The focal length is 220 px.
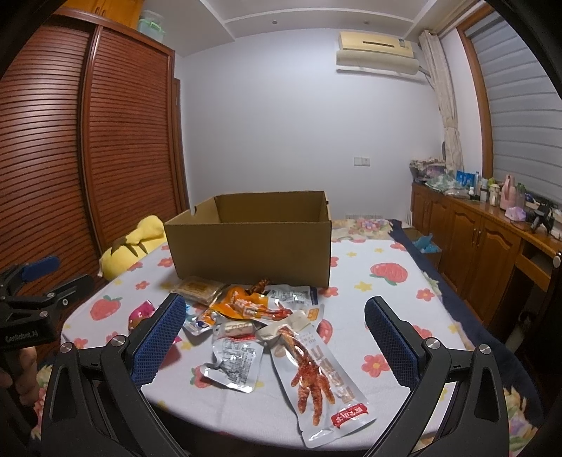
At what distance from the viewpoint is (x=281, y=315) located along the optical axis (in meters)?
0.283

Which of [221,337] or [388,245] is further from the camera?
[388,245]

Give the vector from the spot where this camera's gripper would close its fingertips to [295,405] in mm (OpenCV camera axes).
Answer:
(19, 135, 36)

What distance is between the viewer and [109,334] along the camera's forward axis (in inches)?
9.96

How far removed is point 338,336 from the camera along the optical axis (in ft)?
0.846

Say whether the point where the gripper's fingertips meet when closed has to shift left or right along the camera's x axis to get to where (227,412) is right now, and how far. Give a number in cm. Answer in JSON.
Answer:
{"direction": "left", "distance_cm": 5.1}

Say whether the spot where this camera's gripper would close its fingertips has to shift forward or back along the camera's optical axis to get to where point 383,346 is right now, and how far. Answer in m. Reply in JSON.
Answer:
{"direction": "back", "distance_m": 0.050}

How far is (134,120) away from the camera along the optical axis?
886mm

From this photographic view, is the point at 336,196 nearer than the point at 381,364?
No

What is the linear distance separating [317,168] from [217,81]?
4.911 feet

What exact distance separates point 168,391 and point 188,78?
2831 mm

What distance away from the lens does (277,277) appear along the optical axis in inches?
14.60

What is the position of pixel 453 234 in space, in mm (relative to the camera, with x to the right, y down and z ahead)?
(1360, 10, 1232)

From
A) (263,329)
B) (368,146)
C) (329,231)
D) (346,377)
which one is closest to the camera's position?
(346,377)

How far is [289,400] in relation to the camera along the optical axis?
0.177 meters

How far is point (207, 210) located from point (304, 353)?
0.434m

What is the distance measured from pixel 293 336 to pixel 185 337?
15.7 centimetres

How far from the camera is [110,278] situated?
61.5 centimetres

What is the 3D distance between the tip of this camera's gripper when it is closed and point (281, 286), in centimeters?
22.3

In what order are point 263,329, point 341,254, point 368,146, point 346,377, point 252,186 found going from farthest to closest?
point 252,186 → point 368,146 → point 341,254 → point 263,329 → point 346,377

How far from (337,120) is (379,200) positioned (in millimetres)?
952

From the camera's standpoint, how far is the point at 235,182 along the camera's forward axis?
230.9cm

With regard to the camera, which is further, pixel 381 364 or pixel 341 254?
pixel 341 254

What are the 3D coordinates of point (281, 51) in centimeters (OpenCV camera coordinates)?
(6.2, -194.6, 170.3)

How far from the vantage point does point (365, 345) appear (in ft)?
0.767

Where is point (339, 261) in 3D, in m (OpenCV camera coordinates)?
(0.137, 0.059, 0.445)

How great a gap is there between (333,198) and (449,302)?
5.668 feet
